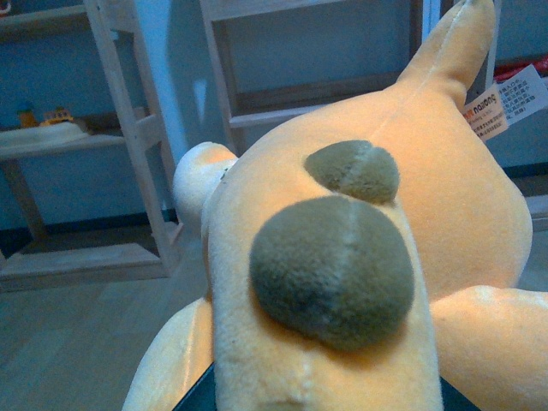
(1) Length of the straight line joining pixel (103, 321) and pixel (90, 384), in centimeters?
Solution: The vector from pixel (103, 321) to pixel (90, 384) has a length of 19.9 centimeters.
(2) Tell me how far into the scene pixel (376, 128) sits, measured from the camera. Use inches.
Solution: Measured from the camera, pixel (376, 128) is 4.5 inches away.
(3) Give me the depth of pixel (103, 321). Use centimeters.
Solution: Pixel (103, 321) is at a depth of 93.6 centimeters.
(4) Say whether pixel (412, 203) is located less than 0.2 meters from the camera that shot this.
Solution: Yes
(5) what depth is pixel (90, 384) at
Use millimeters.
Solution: Pixel (90, 384) appears at a camera distance of 767 millimeters.
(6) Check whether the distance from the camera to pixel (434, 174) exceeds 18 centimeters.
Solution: No
